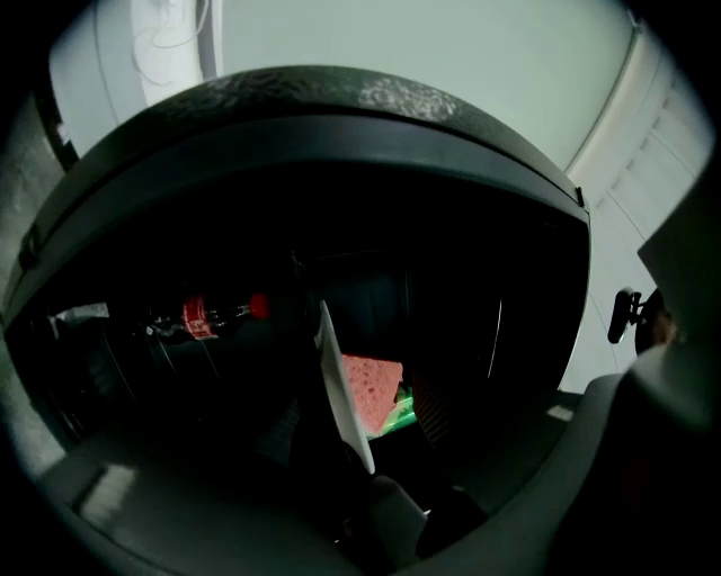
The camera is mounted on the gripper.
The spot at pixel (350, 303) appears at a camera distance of 14 in.
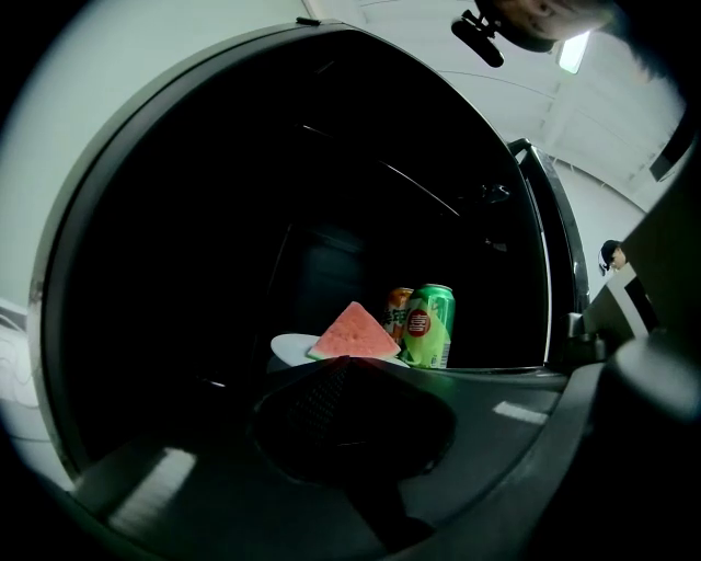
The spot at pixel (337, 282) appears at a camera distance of 14 in.
